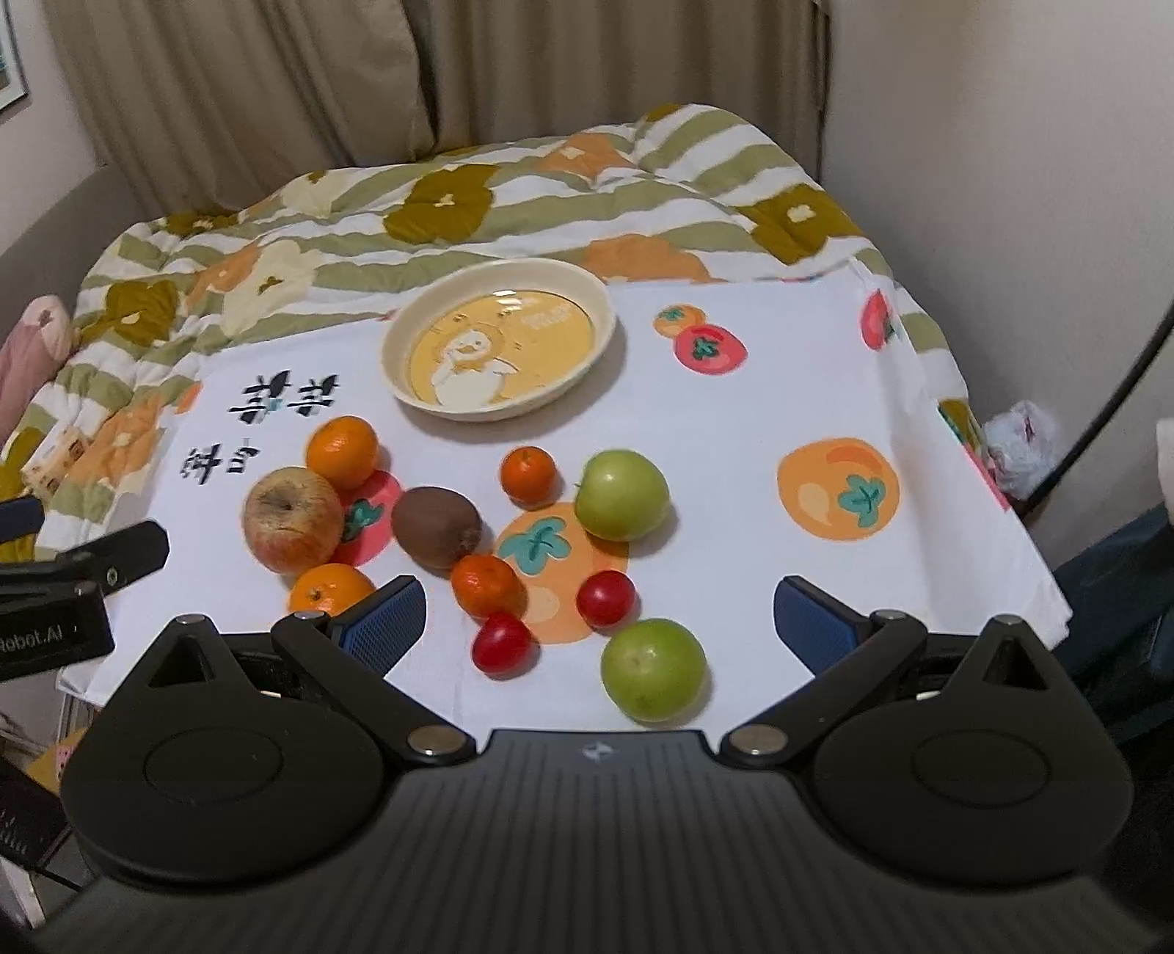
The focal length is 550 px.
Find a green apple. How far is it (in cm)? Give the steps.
Position in the image: (621, 501)
Edges: (580, 482), (668, 511)
Apparent size = sqrt((668 - 580)^2 + (511 - 482)^2) = 93 px
Real size: about 5.4 cm
Depth = focal length * real size / apparent size = 550 * 5.4 / 93 = 31.9 cm
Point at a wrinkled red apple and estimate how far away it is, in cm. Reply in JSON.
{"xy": [291, 518], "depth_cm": 30.1}
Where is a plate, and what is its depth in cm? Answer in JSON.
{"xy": [491, 343], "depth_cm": 46.2}
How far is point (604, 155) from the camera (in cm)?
111.7
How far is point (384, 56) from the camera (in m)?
0.946
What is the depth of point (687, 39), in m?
1.090
